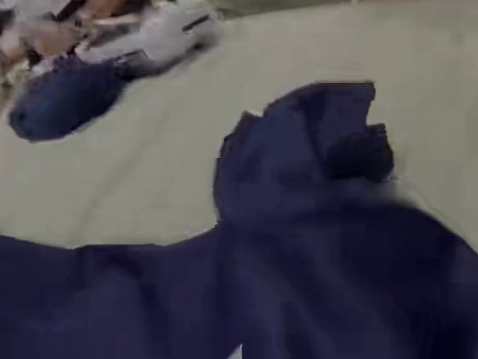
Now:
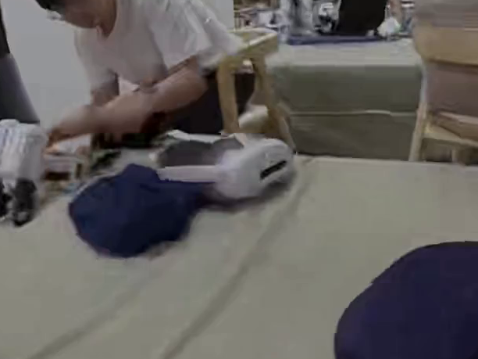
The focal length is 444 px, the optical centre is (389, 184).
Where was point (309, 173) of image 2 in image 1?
[235, 32]
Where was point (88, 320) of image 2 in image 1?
[19, 203]
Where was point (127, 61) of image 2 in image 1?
out of view
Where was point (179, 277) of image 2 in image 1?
[104, 142]
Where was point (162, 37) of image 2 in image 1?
out of view
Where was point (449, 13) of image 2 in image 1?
out of view
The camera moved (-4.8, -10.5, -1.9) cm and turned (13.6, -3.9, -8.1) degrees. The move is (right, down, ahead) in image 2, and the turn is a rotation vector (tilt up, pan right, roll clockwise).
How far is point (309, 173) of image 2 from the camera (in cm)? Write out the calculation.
Same point in image 1: (235, 32)
Lens distortion: too large to triangulate
Depth ≈ 86.3 cm
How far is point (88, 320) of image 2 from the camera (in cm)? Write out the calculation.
Same point in image 1: (19, 203)
Lens distortion: too large to triangulate
Depth ≈ 44.8 cm
